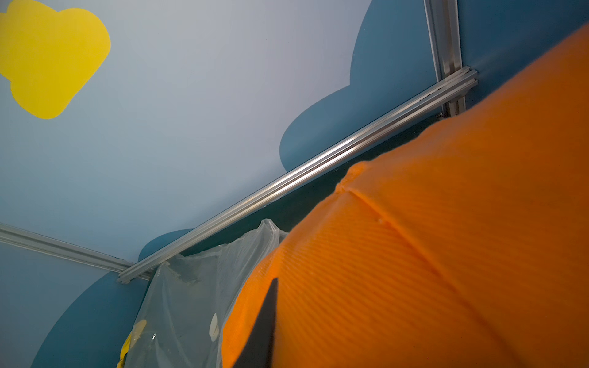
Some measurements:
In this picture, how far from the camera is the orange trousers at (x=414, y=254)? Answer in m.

0.063 metres

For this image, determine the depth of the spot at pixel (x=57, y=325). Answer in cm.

62.1 centimetres

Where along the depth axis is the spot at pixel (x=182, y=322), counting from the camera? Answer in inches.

23.2 inches

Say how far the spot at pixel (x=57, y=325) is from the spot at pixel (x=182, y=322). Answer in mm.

394 millimetres

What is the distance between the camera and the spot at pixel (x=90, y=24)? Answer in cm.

31.4 centimetres

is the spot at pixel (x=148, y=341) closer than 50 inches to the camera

yes

